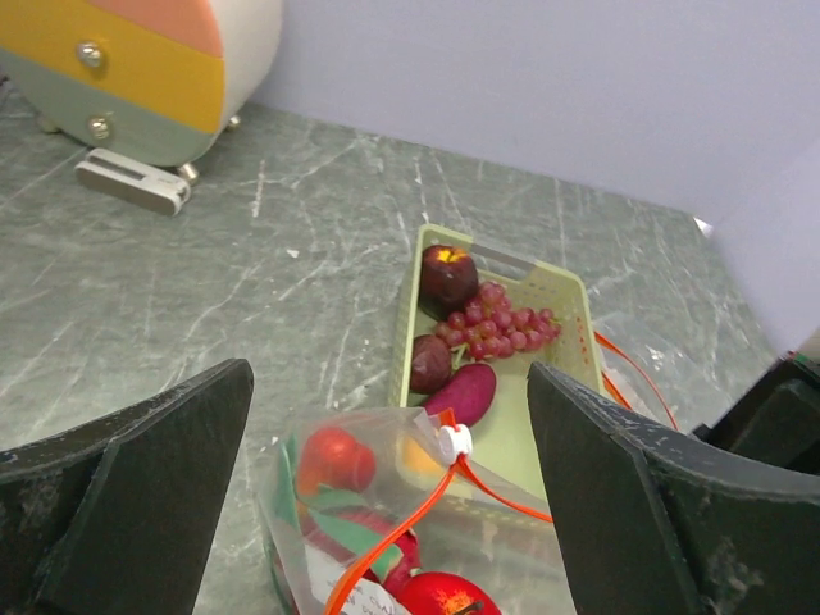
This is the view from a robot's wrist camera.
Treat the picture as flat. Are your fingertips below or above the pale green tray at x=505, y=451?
above
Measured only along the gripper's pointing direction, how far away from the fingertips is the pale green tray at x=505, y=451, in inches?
roughly 5.5 inches
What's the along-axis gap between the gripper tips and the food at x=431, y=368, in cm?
roughly 18.6 centimeters
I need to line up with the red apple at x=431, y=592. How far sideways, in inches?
0.5 inches right
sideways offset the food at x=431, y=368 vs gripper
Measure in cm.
1.8 centimeters right
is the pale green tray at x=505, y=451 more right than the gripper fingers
yes
